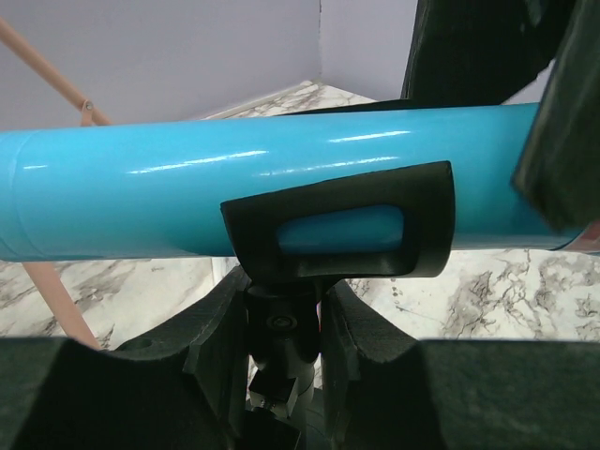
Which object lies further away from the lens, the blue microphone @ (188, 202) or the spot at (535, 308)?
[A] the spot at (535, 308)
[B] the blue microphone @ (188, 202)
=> A
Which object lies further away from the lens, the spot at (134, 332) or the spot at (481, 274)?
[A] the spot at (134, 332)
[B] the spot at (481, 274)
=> B
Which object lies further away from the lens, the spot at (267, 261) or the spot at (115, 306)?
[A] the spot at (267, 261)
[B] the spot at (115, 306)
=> B
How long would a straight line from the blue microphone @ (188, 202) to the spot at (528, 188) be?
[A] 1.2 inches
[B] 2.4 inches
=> B
